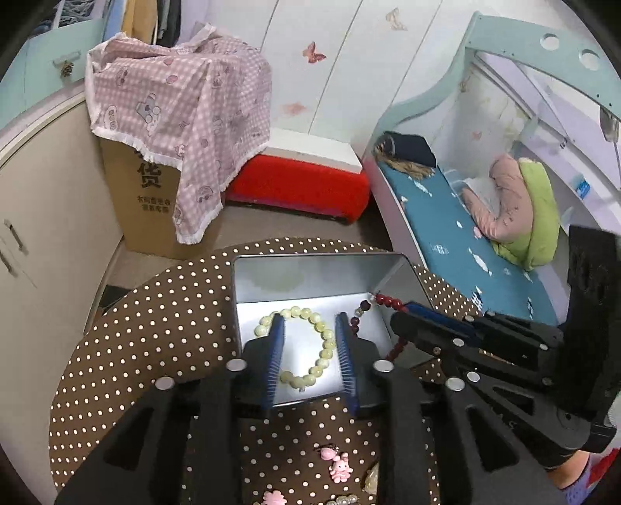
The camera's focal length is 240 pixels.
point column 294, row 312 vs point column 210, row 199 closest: point column 294, row 312
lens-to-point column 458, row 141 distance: 51 in
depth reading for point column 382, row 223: 62 in
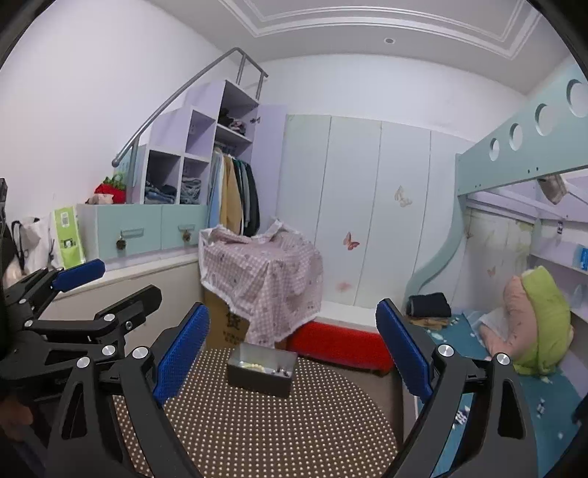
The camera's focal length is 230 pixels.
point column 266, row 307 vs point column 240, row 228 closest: point column 266, row 307
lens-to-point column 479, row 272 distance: 53 in
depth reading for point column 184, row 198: 49 in
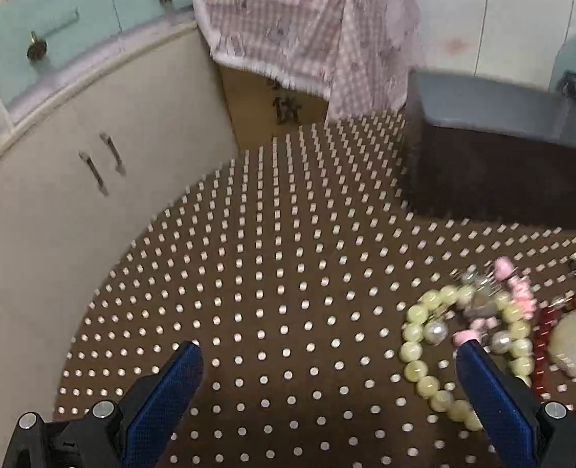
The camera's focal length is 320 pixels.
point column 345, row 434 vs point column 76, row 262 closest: point column 345, row 434
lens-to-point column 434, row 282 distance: 6 in
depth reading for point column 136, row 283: 7 in
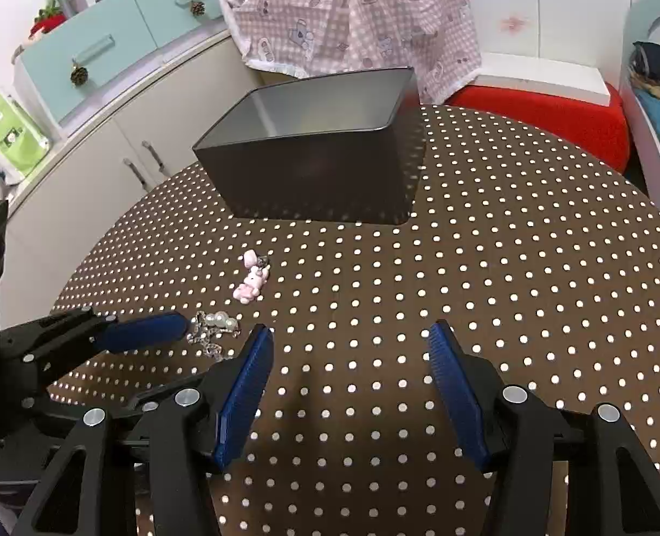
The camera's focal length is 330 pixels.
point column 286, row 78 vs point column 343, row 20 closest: point column 343, row 20
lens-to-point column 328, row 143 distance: 7 in
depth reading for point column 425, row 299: 7 in
